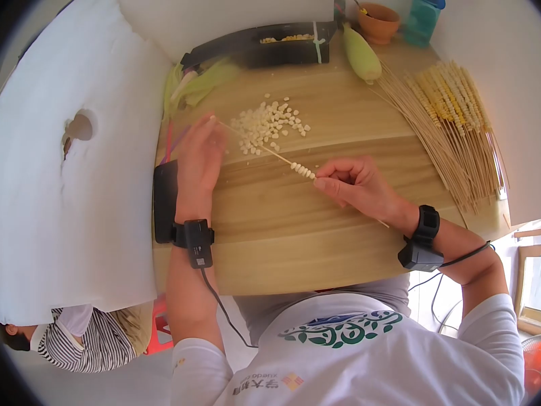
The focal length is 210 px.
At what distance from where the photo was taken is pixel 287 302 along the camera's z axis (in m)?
0.474

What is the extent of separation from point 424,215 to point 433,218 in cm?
1.6

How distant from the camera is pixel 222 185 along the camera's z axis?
36.5 centimetres

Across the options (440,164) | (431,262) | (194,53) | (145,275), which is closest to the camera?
(431,262)

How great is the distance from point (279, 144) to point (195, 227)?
0.199 meters

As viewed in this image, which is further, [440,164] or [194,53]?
[194,53]

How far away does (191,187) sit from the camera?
299 mm

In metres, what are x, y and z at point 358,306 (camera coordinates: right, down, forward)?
(0.173, 0.208, 0.350)

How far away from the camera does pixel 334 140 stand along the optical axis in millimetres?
331

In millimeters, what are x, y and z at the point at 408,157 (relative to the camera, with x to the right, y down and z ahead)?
(240, -80, 297)

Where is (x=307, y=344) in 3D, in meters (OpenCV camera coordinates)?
(0.046, 0.191, 0.229)

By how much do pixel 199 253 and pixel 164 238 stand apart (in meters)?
0.158

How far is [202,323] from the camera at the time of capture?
28.0 centimetres

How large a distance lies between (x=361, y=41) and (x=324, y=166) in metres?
0.315

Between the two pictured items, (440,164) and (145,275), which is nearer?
(440,164)

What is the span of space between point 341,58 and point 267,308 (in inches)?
24.45

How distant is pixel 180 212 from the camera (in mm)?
305

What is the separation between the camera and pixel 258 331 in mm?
443

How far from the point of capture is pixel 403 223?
0.233 m

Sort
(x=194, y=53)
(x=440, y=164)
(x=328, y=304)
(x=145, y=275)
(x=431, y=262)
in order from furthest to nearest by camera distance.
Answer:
(x=194, y=53), (x=328, y=304), (x=145, y=275), (x=440, y=164), (x=431, y=262)

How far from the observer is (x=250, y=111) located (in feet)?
1.224

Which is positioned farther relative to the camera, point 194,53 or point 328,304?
point 194,53

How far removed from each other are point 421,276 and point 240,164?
1.147 metres
